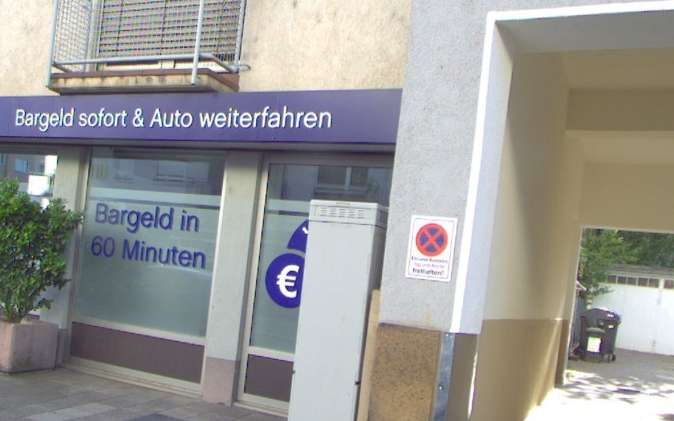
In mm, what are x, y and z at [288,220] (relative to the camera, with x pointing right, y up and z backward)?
(-474, -101, -6826)

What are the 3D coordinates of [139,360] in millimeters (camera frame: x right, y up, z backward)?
(-2093, -1529, -7187)

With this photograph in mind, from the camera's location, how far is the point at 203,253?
279 inches

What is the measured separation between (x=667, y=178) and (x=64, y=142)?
36.2 feet

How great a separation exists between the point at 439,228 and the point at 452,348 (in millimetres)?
756

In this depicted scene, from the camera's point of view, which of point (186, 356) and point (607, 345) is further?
point (607, 345)

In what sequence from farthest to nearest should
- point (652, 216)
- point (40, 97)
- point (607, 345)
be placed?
point (607, 345), point (652, 216), point (40, 97)

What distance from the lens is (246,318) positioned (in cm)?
679

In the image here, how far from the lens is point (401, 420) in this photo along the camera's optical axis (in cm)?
462

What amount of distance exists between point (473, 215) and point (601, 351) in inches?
674

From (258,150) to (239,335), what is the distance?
5.72 ft

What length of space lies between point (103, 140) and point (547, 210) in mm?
5091

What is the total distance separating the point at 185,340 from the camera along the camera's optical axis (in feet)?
23.0

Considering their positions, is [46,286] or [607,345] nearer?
[46,286]

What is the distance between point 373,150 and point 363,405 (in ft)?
7.75

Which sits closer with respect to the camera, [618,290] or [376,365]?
[376,365]

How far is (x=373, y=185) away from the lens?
8784 mm

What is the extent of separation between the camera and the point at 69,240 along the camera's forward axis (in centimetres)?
707

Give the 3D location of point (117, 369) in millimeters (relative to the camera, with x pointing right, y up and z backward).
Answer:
(-2360, -1641, -7241)

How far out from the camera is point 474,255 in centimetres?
470

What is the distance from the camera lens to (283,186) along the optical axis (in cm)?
736

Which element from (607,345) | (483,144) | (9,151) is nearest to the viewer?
(483,144)

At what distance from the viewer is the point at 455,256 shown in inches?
185
